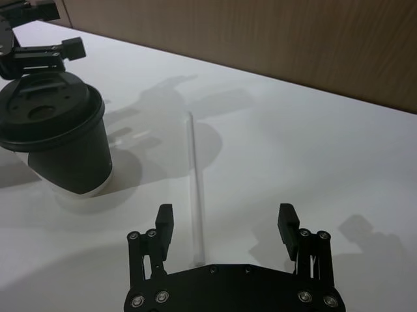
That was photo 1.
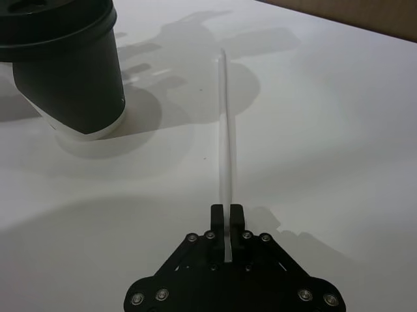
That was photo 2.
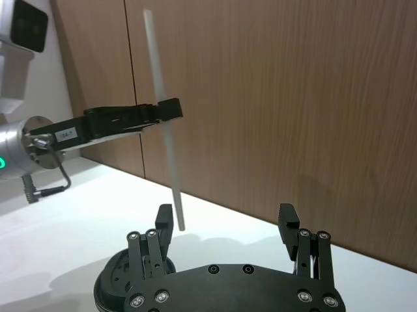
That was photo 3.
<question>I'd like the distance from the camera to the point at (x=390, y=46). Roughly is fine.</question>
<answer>335 mm</answer>
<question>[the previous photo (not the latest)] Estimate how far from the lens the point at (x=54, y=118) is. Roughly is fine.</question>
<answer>192 mm</answer>
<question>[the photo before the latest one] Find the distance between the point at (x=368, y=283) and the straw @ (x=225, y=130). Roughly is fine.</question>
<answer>151 mm</answer>
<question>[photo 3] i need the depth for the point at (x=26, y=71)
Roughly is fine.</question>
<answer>267 mm</answer>
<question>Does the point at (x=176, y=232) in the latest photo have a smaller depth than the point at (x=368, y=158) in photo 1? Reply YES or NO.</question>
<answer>NO</answer>
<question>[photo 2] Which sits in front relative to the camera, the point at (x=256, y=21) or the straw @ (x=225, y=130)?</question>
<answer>the straw @ (x=225, y=130)</answer>
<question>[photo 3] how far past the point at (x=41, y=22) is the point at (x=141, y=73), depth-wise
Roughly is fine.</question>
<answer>387 mm</answer>
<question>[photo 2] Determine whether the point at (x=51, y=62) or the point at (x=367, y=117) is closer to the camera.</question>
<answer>the point at (x=51, y=62)</answer>
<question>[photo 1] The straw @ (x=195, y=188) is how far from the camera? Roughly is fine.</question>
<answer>279 mm</answer>
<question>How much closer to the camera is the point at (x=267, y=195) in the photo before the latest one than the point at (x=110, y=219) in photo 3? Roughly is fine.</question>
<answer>375 mm</answer>
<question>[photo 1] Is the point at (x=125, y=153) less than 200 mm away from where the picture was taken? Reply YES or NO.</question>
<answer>NO</answer>
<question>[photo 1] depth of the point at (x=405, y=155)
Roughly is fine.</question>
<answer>321 mm</answer>
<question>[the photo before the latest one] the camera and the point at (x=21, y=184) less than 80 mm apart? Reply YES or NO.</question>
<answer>NO</answer>
